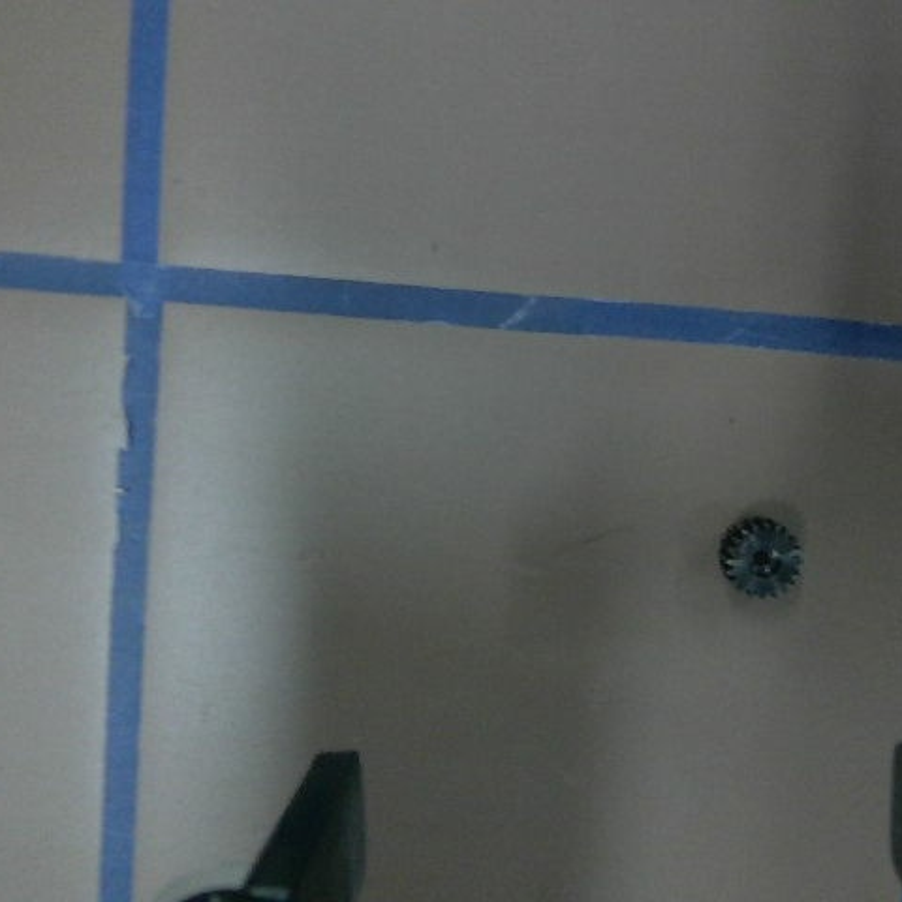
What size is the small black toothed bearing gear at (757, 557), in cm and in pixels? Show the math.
True span ≈ 2.3 cm
Endpoints: (720, 557), (801, 557)
Span in the image = 801 − 720 = 81 px
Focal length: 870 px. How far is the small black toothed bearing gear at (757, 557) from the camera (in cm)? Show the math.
Depth = focal length × true span ÷ span in the image = 870 × 2.3 ÷ 81 = 24.7 cm
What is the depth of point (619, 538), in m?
0.25
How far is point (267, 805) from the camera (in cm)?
25.8
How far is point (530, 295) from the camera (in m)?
0.24
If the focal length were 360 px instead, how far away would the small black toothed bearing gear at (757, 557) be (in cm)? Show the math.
Depth = focal length × true span ÷ span in the image = 360 × 2.3 ÷ 81 = 10.2 cm
